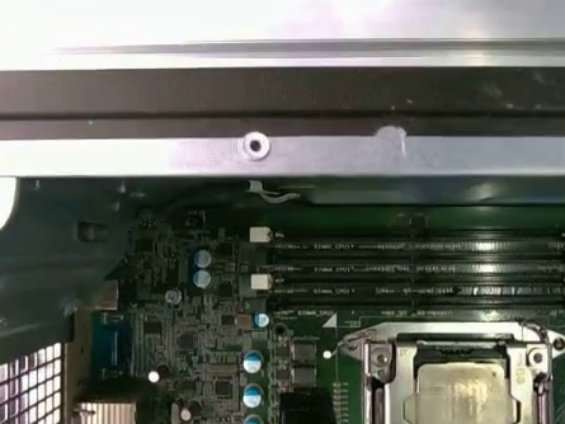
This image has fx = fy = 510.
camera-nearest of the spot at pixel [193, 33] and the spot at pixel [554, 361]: spot at pixel [554, 361]
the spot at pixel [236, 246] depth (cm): 23.4
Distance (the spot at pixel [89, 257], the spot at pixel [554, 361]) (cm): 20.5
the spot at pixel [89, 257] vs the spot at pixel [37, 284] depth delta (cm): 2.6
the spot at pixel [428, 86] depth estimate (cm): 8.5
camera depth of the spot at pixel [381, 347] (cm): 22.5
